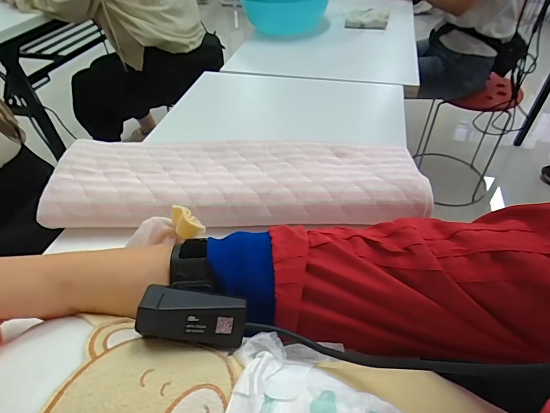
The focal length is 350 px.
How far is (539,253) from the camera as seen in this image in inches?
7.97

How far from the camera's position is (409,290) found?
0.243m

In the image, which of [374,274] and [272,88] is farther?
[272,88]

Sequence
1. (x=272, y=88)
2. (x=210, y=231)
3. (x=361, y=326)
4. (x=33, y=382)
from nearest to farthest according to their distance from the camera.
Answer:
1. (x=33, y=382)
2. (x=361, y=326)
3. (x=210, y=231)
4. (x=272, y=88)

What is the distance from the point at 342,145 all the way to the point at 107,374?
35.0 cm

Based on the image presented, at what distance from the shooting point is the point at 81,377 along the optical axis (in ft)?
0.672

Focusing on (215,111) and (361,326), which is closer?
(361,326)

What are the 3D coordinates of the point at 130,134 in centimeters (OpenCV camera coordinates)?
(-73.3, -36.3, 178.3)

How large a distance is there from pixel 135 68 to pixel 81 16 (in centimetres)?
19.5

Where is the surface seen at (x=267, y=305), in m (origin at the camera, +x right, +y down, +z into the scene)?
(-0.005, 0.073, 0.256)

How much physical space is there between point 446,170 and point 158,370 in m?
1.710

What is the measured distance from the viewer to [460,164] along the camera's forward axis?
1.718 m

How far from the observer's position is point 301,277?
0.845ft

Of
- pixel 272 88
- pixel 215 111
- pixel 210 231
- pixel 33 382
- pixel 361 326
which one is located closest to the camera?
pixel 33 382

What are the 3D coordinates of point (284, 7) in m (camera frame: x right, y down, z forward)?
(0.021, -0.456, 0.804)

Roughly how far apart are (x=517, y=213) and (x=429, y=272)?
0.226ft

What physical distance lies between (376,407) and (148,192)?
313mm

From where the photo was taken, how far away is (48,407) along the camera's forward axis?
0.191 metres

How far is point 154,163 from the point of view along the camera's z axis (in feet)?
1.411

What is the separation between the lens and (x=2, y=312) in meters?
0.240

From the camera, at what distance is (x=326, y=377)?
0.695 feet

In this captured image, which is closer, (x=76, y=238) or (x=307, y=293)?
(x=307, y=293)

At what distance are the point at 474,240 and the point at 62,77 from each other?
1593 mm
